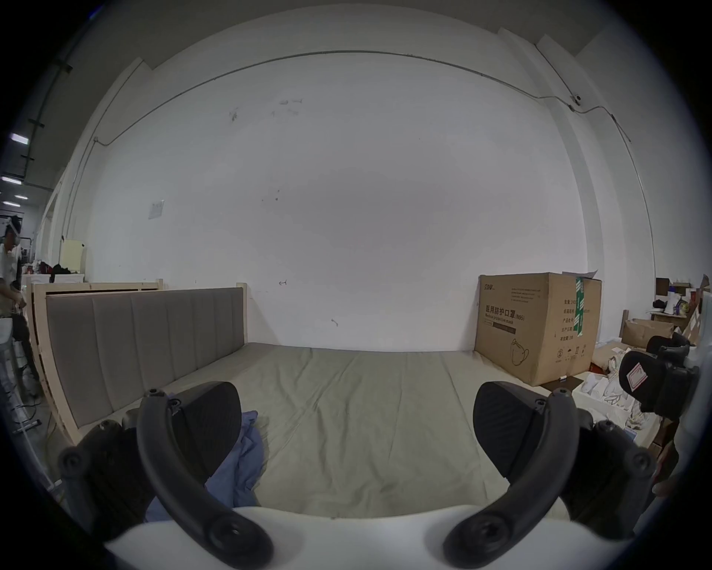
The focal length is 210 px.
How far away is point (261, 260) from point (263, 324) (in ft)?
1.349

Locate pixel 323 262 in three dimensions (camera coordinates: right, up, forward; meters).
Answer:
(-0.196, 0.144, 1.256)

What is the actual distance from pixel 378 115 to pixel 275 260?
1.298 m

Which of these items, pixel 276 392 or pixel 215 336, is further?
pixel 215 336

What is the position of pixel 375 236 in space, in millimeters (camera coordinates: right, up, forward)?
(115, 296, 1247)

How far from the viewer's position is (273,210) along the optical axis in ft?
4.124

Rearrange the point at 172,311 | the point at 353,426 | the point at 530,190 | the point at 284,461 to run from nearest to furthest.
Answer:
the point at 284,461, the point at 353,426, the point at 172,311, the point at 530,190

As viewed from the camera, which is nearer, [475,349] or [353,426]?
[353,426]

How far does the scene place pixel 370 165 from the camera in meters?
1.238

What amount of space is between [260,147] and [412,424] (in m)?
1.846

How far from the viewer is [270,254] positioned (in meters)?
1.261

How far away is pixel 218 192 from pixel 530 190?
7.997 feet

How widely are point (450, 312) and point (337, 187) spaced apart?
106.3cm

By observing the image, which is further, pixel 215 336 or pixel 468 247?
pixel 468 247

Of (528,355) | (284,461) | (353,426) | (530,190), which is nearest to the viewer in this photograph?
(284,461)

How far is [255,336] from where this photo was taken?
126.6 centimetres

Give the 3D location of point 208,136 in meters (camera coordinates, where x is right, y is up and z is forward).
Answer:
(-1.322, 1.343, 1.258)

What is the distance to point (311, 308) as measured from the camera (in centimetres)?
126.0

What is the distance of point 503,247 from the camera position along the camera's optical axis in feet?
4.021

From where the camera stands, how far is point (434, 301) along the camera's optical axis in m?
1.247

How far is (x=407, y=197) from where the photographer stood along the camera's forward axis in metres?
1.237

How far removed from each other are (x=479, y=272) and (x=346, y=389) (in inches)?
43.17

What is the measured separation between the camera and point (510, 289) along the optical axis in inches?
36.15
